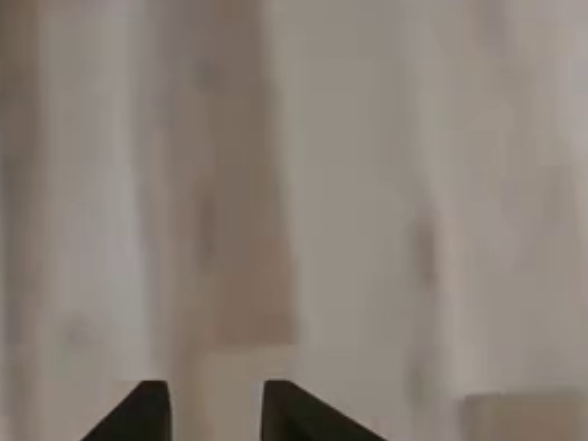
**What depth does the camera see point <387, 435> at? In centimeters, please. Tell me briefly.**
From where the picture was taken, point <387, 435> is about 22 cm away.

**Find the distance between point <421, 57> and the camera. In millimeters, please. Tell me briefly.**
Measured from the camera, point <421, 57> is 245 mm away.

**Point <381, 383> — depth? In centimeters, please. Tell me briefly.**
Measured from the camera, point <381, 383> is 22 cm away.

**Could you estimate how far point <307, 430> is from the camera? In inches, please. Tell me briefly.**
Along the camera's viewing axis, point <307, 430> is 3 in out.

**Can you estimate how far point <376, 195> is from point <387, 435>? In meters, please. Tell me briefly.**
Measured point to point, point <387, 435> and point <376, 195> are 0.07 m apart.

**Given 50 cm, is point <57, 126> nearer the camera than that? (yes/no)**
yes

